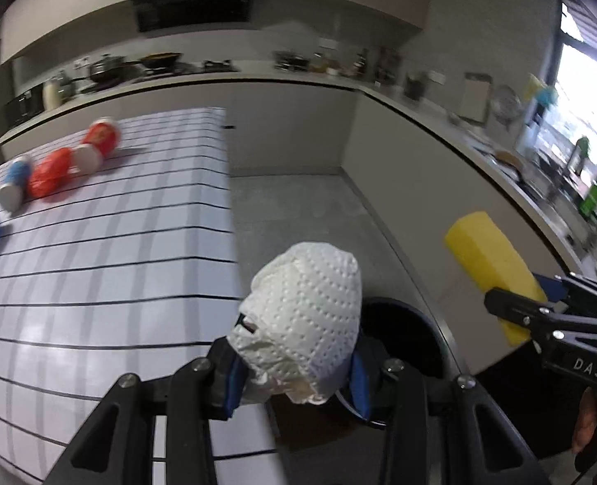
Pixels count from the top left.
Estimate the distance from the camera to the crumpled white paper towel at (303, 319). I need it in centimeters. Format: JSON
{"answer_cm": 7.8}
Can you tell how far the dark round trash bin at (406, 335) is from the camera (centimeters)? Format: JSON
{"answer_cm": 44.3}
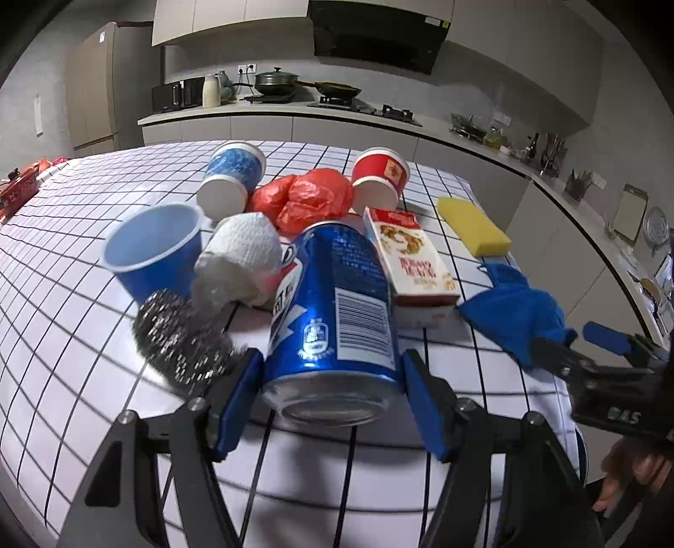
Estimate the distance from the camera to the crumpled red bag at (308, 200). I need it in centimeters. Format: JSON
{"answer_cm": 21.1}
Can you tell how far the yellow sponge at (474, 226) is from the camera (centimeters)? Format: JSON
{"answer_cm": 25.9}
